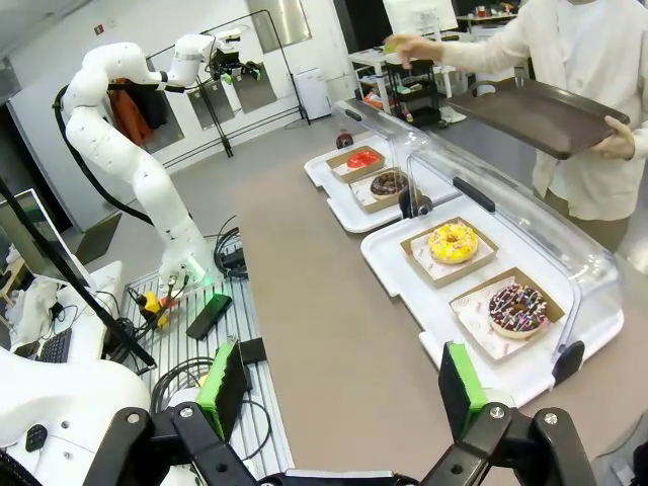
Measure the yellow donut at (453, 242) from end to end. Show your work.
Physical span: about 9.3 cm
Endpoints: (428, 243), (477, 243)
Apparent span = 477 - 428 = 49 px
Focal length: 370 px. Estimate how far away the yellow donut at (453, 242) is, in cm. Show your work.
Distance = focal length * physical span / apparent span = 370 * 9.3 / 49 = 70.2 cm
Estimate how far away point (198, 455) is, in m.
0.085
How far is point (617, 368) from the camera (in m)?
0.394
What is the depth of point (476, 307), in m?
0.557
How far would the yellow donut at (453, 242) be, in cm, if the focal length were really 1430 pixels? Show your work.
Distance = focal length * physical span / apparent span = 1430 * 9.3 / 49 = 271.4 cm
